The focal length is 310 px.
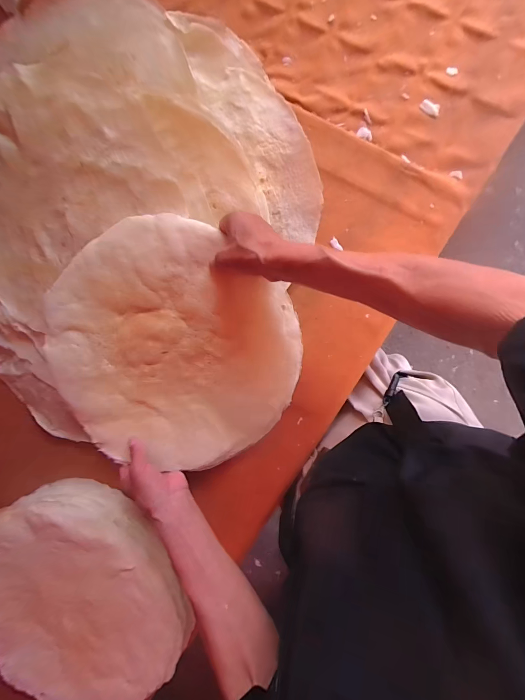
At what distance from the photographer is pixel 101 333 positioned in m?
0.452

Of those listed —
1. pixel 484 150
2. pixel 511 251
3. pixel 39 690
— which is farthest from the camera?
pixel 511 251

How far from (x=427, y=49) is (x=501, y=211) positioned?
945mm

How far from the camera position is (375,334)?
0.436 m

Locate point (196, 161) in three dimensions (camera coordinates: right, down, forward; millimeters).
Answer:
(-87, -252, 410)

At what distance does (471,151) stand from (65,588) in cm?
87.3

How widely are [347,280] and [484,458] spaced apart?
7.54 inches

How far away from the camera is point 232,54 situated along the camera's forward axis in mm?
406

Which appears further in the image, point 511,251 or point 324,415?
point 511,251

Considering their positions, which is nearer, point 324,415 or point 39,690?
point 324,415

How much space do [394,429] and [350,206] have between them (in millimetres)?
299

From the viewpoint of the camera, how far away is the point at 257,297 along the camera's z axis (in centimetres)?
41.5

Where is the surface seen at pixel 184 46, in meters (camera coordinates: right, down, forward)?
(-0.102, -0.394, 0.399)

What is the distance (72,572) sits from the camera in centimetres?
47.6

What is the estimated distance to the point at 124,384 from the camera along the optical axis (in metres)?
0.459

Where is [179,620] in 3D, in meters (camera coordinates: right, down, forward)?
(-0.126, 0.412, 0.468)

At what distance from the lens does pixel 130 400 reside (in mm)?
469

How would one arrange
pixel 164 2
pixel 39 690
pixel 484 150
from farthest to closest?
pixel 39 690 > pixel 164 2 > pixel 484 150

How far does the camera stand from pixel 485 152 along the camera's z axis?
0.391 m

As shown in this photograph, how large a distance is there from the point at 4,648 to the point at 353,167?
956mm

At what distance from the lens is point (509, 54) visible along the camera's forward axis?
378 millimetres

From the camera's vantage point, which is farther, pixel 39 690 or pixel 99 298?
pixel 39 690

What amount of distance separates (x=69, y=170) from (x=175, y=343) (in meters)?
0.283
